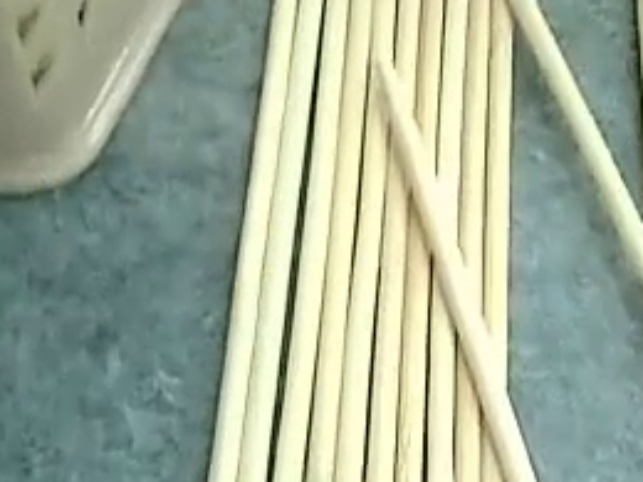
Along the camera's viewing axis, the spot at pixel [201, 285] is 256 mm out.
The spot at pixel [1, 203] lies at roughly 265 mm from the camera.
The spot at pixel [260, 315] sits 248 mm from the camera.
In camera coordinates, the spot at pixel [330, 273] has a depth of 254 mm.
